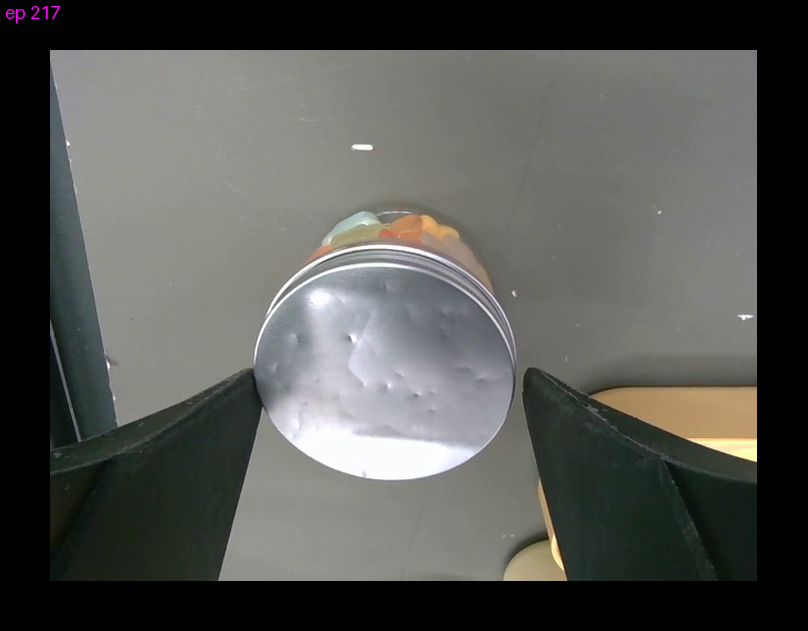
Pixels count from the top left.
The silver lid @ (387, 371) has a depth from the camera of 13.3 centimeters.
